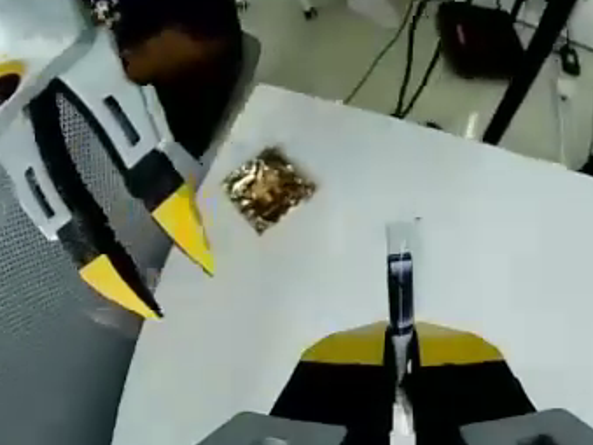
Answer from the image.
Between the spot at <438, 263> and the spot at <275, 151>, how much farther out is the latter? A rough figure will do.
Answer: 5 cm.
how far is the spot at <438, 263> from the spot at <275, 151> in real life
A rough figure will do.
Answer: 17 cm.
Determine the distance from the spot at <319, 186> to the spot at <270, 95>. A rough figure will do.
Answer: 11 cm.
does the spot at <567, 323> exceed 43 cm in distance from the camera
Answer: No.
